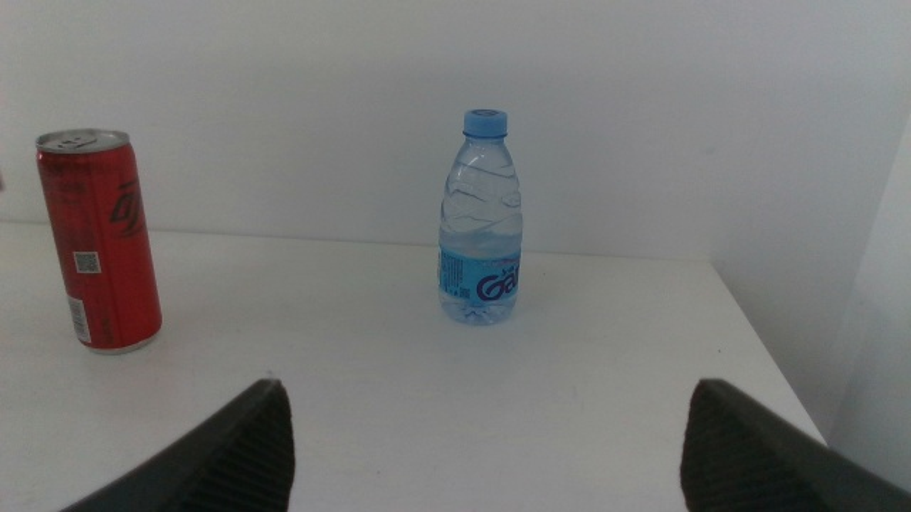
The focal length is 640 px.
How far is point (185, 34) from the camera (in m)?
0.578
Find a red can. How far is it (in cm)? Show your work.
Position in the image: (87, 158)
Endpoints: (80, 129), (117, 351)
Size in the image = √((117 − 80)² + (351 − 129)²) = 225 px
True size ≈ 15.5 cm
Distance = focal length × true size ÷ size in the image = 640 × 15.5 ÷ 225 = 44.1 cm
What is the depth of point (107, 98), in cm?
60.8
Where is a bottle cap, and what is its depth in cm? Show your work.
Position in the image: (486, 121)
Endpoints: (464, 123), (506, 123)
Size in the image = 506 − 464 = 42 px
True size ≈ 3.0 cm
Distance = focal length × true size ÷ size in the image = 640 × 3.0 ÷ 42 = 45.7 cm
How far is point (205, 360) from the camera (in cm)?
46.0
